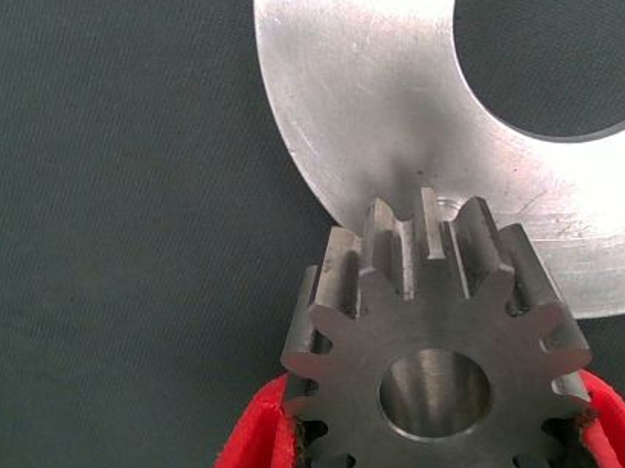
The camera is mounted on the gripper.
Operator: whats closer to the camera pixel column 115, row 378 or pixel column 244, row 192
Robot: pixel column 244, row 192
Operator: what depth is pixel column 386, row 44 at
[cm]
Robot: 12.6
Operator: which one is more distant pixel column 156, row 157 or pixel column 546, row 87
Robot: pixel column 156, row 157
Operator: Estimate depth: pixel column 558, row 2. [cm]
Robot: 12.0
Operator: Say how far pixel column 115, row 378 is from pixel column 386, row 44. [cm]
Robot: 12.4
Operator: Range to pixel column 392, row 381? [cm]
Robot: 8.4
Operator: Estimate the real-world distance between pixel column 546, row 87 and pixel column 244, row 192. [cm]
Robot: 7.6
